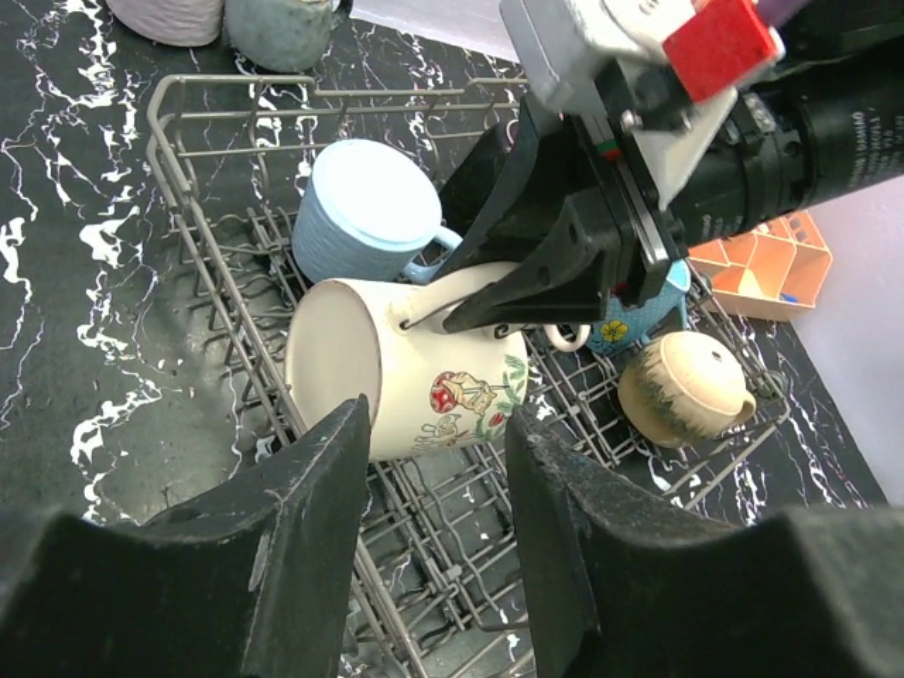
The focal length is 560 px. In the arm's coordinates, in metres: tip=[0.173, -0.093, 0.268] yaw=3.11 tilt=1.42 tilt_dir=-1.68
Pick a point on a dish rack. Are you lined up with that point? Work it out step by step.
Dish rack: pixel (438, 610)
Where the gripper would land if lowered straight down: (254, 557)
Offset right in the picture ≈ 0.130 m
Offset up in the picture ≈ -0.025 m
Picture right, in the arm's axes = (cos(yaw), sin(yaw)) = (cos(3.11), sin(3.11)) = (-1.000, 0.032)
Picture up, in the arm's axes = (-sin(yaw), cos(yaw)) = (-0.032, -1.000)
Move = offset right × picture right + offset up × picture up = 0.130 × (-1.000, 0.032) + (-0.025) × (-0.032, -1.000) = (-0.129, 0.029) m
Goal = tip + move = (0.173, -0.093) + (-0.129, 0.029) = (0.044, -0.064) m
Distance to move = √((-0.129)² + 0.029²) = 0.132 m
Lined up (within 0.02 m)? 0.132 ≥ 0.02, so no
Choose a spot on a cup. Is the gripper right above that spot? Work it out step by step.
Cup: pixel (444, 391)
Where the gripper would land if lowered straight down: (254, 557)
Offset right in the picture ≈ 0.059 m
Offset up in the picture ≈ 0.066 m
Picture right, in the arm's axes = (cos(yaw), sin(yaw)) = (cos(3.11), sin(3.11)) = (-1.000, 0.032)
Picture up, in the arm's axes = (-sin(yaw), cos(yaw)) = (-0.032, -1.000)
Move = offset right × picture right + offset up × picture up = 0.059 × (-1.000, 0.032) + 0.066 × (-0.032, -1.000) = (-0.061, -0.064) m
Goal = tip + move = (0.173, -0.093) + (-0.061, -0.064) = (0.112, -0.157) m
Distance to move = √((-0.061)² + (-0.064)²) = 0.088 m
Lined up (within 0.02 m)? 0.088 ≥ 0.02, so no
